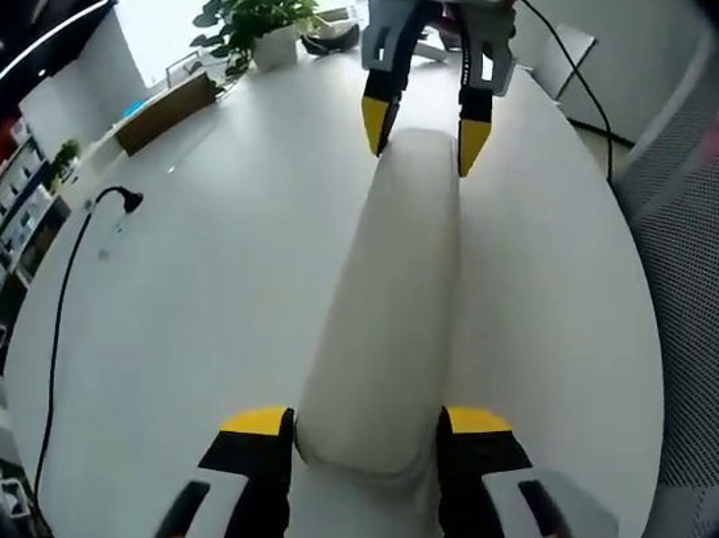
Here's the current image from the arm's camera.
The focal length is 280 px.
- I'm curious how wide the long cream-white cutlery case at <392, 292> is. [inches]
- About 2.1 inches, judging by the image.
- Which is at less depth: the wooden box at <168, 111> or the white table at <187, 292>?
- The white table is in front.
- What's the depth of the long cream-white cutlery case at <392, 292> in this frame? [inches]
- That's 4.7 inches.
